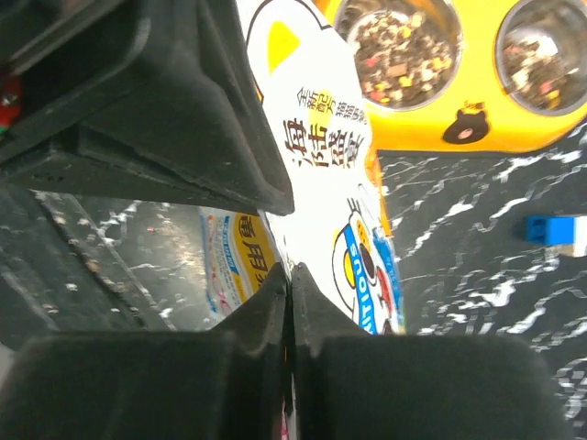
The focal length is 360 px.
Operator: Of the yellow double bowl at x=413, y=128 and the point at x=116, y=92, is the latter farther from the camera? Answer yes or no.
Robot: No.
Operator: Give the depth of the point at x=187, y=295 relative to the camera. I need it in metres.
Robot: Looks like 0.403 m.
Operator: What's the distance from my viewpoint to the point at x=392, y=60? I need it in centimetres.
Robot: 38.3 cm or so.
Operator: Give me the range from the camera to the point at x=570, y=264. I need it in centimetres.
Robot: Estimated at 46.1 cm.
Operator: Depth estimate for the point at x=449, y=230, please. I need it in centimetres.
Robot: It's 43.6 cm away.
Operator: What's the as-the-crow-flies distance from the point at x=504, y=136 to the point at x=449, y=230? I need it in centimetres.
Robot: That's roughly 12.2 cm.
